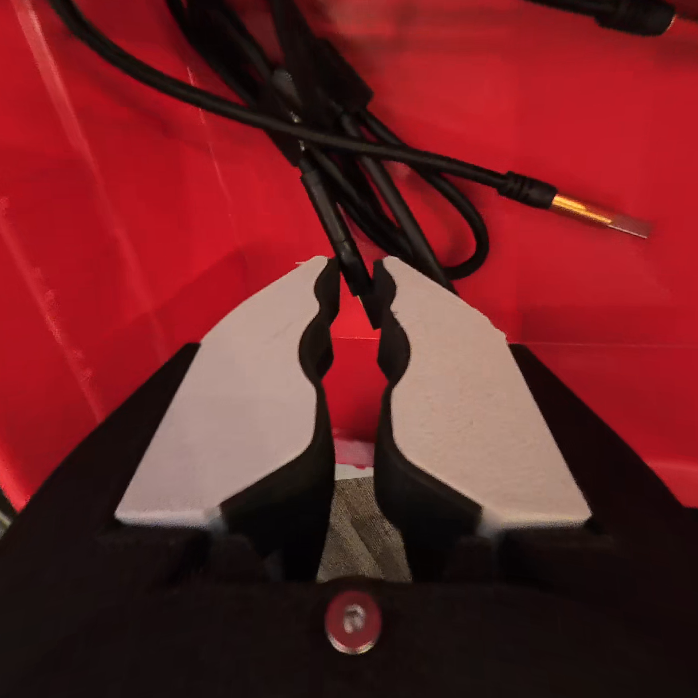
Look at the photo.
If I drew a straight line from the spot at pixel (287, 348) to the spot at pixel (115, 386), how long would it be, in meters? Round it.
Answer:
They're about 0.08 meters apart.
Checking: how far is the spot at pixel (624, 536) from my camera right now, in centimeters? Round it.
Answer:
About 6 centimeters.
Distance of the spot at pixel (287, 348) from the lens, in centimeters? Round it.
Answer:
It's 9 centimeters away.
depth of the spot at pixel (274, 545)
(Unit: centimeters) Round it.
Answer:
Somewhere near 8 centimeters.
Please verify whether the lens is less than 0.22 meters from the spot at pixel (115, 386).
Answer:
Yep
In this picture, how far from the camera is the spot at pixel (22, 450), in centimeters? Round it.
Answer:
I'd estimate 12 centimeters.
